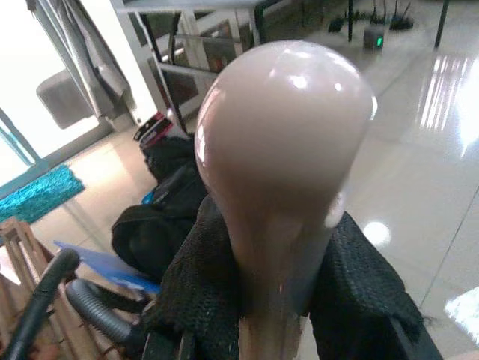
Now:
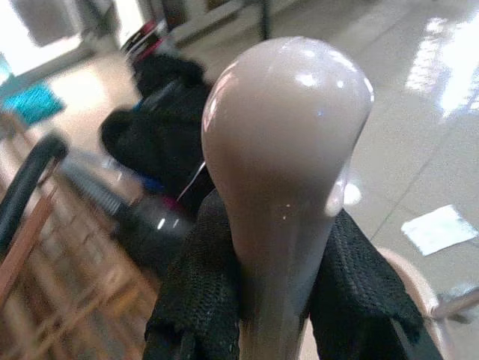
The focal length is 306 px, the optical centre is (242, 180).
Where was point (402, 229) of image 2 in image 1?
[446, 309]
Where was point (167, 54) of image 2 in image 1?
[176, 137]
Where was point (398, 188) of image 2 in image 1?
[432, 257]
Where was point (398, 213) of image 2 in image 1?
[438, 288]
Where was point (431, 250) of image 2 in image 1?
out of view
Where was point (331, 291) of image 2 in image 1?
on the gripper
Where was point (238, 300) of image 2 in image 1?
on the gripper
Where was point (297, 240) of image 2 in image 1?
on the gripper
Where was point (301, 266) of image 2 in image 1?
on the gripper
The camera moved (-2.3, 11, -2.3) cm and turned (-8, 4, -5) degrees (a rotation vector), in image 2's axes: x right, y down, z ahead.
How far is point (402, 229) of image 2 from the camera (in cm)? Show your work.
In image 1: (446, 309)
Lens distortion: small
Corrected for the turn = (446, 309) rotated by (8, -4, 5) degrees = (399, 272)
Shift in y = 272 - 229 = 43 px
Pixels from centre = 272 - 180 = 92 px
Depth = (focal length * move down - pixels from centre * move ahead) / shift = (306 * 11 - 92 * (-2.3)) / 43 = (3366 - (-211.6)) / 43 = 3577.6 / 43 = 83.2 cm
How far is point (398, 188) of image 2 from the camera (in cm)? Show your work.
In image 1: (432, 257)
Lens distortion: small
Corrected for the turn = (432, 257) rotated by (8, -4, 5) degrees = (394, 225)
Shift in y = 225 - 188 = 37 px
Pixels from centre = 225 - 180 = 45 px
Depth = (focal length * move down - pixels from centre * move ahead) / shift = (306 * 11 - 45 * (-2.3)) / 37 = (3366 - (-103.5)) / 37 = 3469.5 / 37 = 93.8 cm
